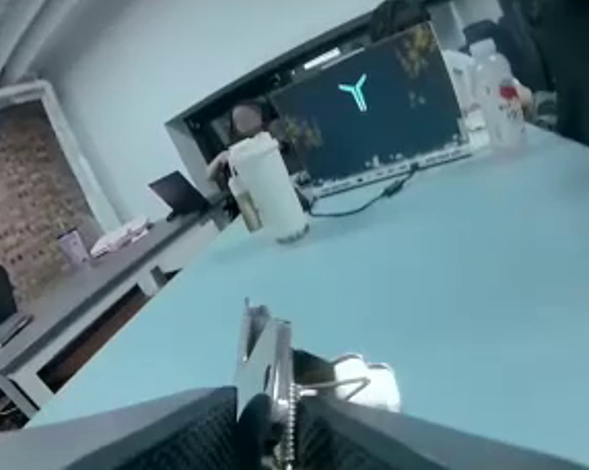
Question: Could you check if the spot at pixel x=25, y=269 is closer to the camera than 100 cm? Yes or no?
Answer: No.

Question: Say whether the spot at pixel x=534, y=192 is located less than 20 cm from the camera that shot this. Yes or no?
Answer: No.

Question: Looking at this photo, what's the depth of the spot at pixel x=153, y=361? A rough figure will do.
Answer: Roughly 37 cm.

